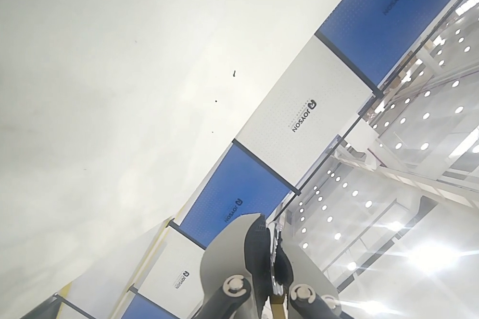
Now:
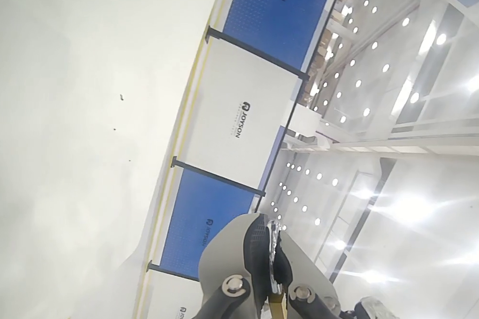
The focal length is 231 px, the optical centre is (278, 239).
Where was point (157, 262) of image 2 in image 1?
[179, 222]
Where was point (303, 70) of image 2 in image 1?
[379, 87]
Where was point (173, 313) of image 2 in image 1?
[176, 274]
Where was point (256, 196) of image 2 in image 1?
[291, 192]
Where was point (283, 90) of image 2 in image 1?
[353, 101]
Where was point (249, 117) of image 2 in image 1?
[311, 115]
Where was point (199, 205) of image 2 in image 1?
[234, 183]
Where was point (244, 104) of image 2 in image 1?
[311, 102]
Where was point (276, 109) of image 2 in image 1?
[339, 117]
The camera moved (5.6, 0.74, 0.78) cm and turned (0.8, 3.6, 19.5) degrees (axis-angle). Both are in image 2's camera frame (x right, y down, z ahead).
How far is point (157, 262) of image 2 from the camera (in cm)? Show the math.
Same point in image 1: (179, 222)
Lens distortion: small
Without the rotation = (179, 222) rotated by (-0.8, -3.6, -19.5) degrees = (162, 262)
Disparity in x = 162 - 157 = 5 px, too small to triangulate
Depth: about 343.4 cm
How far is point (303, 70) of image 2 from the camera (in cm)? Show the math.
Same point in image 1: (379, 87)
Lens distortion: too large to triangulate
Depth: about 255.5 cm
